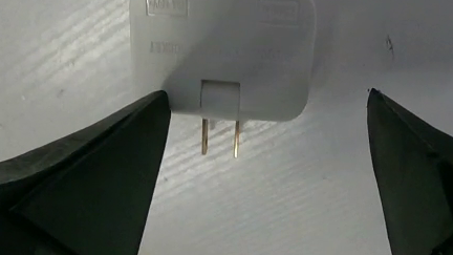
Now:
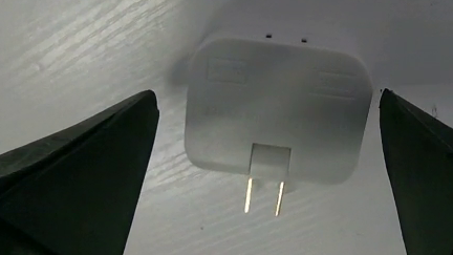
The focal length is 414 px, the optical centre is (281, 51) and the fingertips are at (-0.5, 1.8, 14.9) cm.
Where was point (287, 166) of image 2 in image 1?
[238, 103]
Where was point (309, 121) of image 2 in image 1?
[256, 52]
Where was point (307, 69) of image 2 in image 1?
out of view
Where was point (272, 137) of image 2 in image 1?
[219, 73]
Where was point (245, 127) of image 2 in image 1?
[192, 63]
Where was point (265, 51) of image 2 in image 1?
out of view
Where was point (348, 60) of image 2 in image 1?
out of view
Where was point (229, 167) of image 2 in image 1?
[180, 107]
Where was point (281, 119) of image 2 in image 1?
[227, 52]
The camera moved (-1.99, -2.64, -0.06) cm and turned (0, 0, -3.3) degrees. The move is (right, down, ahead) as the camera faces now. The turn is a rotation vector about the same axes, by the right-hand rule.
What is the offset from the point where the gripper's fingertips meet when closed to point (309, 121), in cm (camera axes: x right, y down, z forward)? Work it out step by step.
Match in image 1: (256, 52)
Lens distortion: small
With the camera's turn undone = (256, 52) rotated by (0, 0, 3.3) degrees = (256, 51)
Shift in y = 51 - 121 = -70 px
Pixels from centre = 51 - 51 = 0 px
Depth = (focal length × move down - pixels from centre × move ahead) / shift = (414 × (-2.64) - 0 × (-0.06)) / (-70) = (-1092.96 - 0) / (-70) = -1092.96 / (-70) = 15.6 cm
Right of the camera = (x - centre x) × depth / focal length = (309 - 281) × 15.6 / 414 = 1.1 cm
Down from the camera = (y - centre y) × depth / focal length = (121 - 51) × 15.6 / 414 = 2.6 cm
From the fingertips = (right, down, depth) - fingertips = (1.1, 2.6, 15.6) - (-0.5, 1.8, 14.9) = (1.6, 0.8, 0.7) cm
Between the fingers? maybe
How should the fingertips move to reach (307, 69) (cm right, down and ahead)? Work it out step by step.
Match in image 1: out of view, so can't triangulate
Depth by eye ≈ 14.2 cm
Right of the camera = (x - centre x) × depth / focal length = (307 - 281) × 14.2 / 414 = 0.9 cm
Down from the camera = (y - centre y) × depth / focal length = (69 - 51) × 14.2 / 414 = 0.6 cm
From the fingertips = (right, down, depth) - fingertips = (0.9, 0.6, 14.2) - (-0.5, 1.8, 14.9) = (1.4, -1.2, -0.7) cm
Between the fingers? maybe
